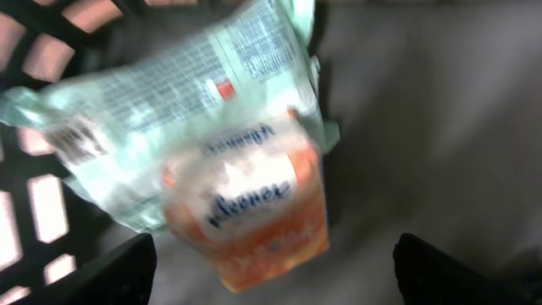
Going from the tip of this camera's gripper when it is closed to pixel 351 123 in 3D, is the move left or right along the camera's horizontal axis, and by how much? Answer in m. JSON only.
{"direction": "right", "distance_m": 0.043}

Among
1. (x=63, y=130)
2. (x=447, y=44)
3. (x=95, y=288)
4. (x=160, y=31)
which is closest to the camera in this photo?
(x=95, y=288)

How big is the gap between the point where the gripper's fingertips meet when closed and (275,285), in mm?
71

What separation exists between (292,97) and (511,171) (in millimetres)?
150

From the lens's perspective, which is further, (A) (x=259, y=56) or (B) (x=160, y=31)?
(B) (x=160, y=31)

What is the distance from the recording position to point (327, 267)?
0.155m

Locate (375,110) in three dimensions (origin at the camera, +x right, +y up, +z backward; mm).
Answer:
(55, 23, -148)

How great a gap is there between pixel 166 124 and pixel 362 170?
0.104 meters

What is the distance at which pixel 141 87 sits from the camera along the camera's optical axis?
95 millimetres

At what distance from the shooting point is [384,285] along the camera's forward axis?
16.0 centimetres

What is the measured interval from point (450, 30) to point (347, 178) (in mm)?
97

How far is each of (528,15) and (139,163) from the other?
0.214 m

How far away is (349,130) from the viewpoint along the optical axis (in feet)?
0.484

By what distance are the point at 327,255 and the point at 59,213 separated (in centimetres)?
13.3

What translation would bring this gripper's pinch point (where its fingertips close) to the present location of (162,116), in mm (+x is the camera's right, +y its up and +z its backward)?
(-39, 47, -5)

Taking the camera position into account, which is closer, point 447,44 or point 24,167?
point 24,167

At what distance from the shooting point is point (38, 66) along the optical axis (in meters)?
0.109

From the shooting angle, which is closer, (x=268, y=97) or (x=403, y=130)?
(x=268, y=97)

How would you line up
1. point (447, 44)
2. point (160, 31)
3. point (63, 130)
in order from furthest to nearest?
point (447, 44), point (160, 31), point (63, 130)

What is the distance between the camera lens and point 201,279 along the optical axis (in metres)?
0.148

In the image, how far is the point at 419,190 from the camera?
157mm

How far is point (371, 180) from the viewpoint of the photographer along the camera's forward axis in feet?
0.501

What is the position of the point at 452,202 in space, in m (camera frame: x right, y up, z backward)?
(0.106, -0.030, -0.161)

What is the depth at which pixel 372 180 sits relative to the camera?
0.153 meters

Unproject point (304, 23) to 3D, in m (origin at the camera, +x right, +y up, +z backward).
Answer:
(0.013, 0.052, -0.111)

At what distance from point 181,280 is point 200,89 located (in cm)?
10.6

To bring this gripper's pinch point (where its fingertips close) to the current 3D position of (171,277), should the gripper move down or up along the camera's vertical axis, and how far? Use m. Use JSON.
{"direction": "down", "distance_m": 0.033}
